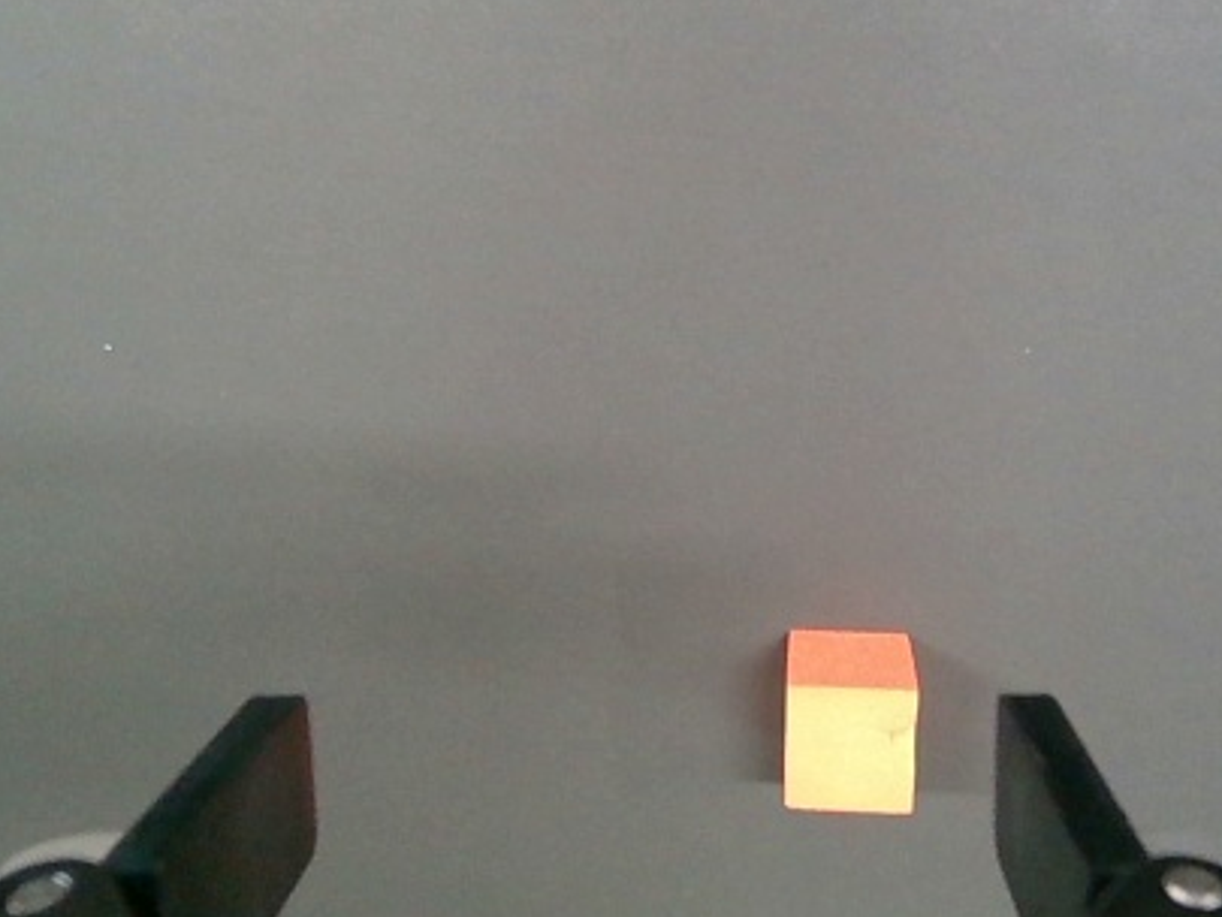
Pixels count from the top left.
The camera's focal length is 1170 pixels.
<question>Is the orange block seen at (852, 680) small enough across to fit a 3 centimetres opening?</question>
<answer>No</answer>
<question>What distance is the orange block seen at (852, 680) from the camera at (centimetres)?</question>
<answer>55.0 centimetres, roughly.</answer>
